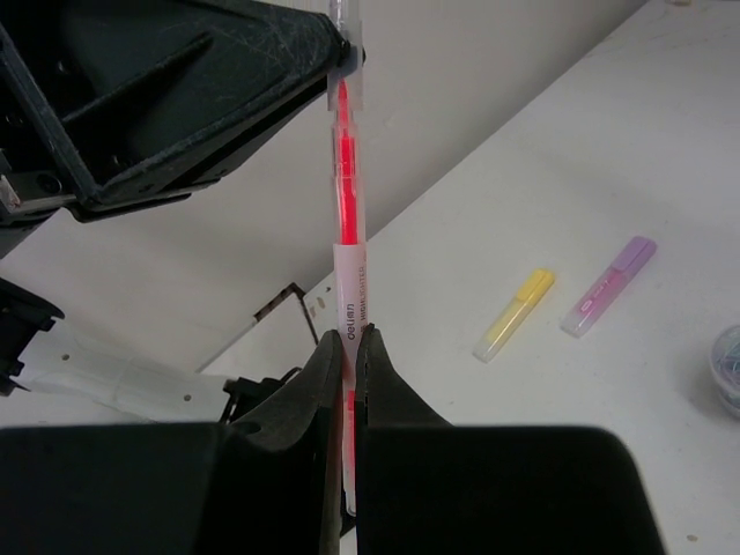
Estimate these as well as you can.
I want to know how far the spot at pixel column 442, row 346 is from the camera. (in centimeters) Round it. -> 52
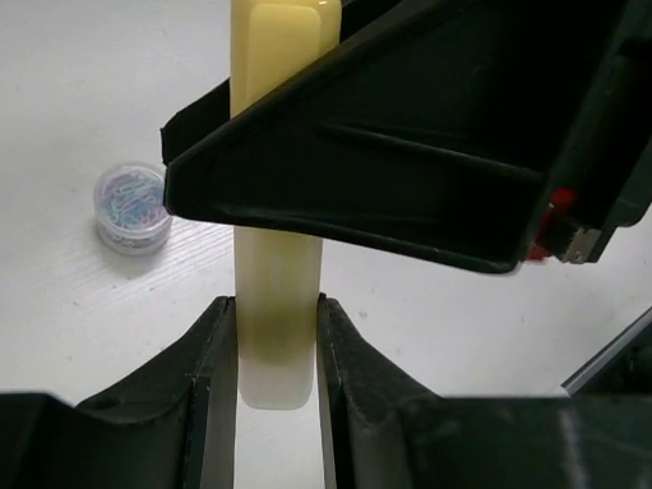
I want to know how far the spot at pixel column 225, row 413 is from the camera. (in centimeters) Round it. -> 10
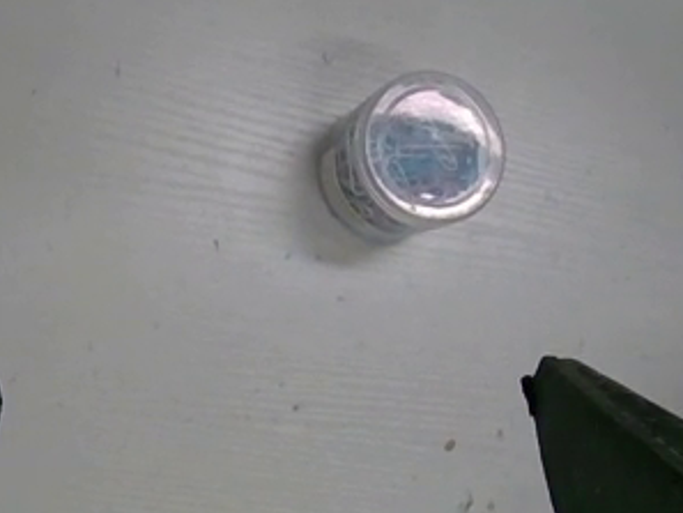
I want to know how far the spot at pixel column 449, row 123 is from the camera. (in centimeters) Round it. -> 35
